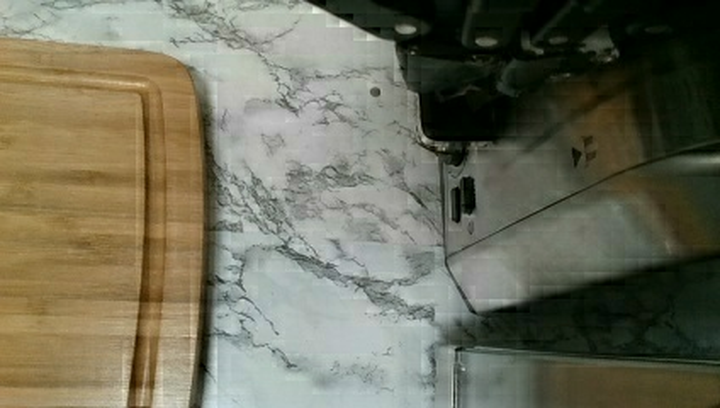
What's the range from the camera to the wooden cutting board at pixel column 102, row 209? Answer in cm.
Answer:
23.9 centimeters
